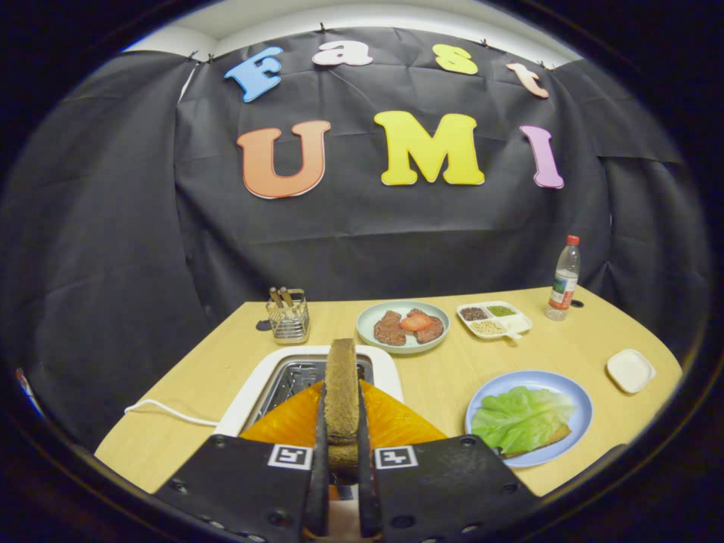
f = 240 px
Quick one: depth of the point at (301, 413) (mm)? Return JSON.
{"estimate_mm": 91}
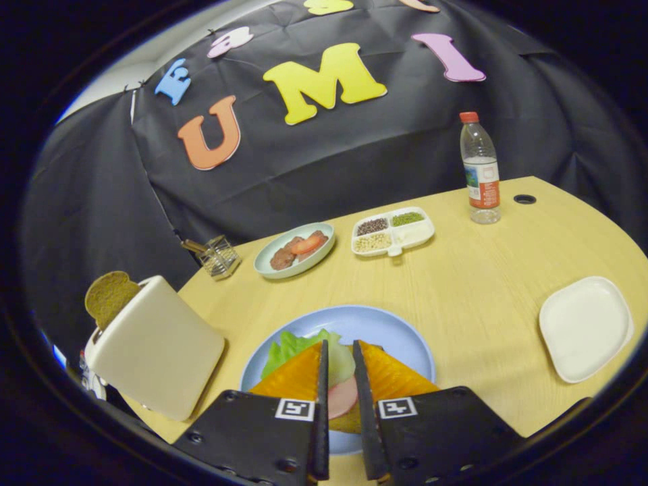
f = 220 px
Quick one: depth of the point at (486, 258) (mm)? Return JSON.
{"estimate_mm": 247}
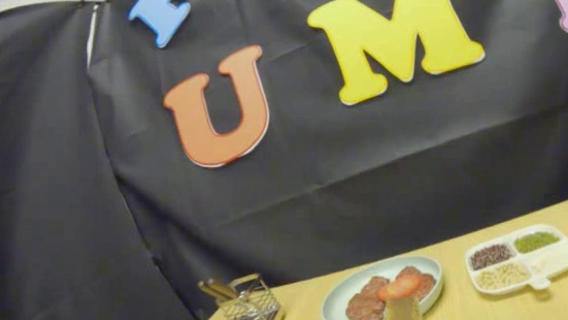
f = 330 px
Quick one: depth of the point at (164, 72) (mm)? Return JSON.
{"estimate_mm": 980}
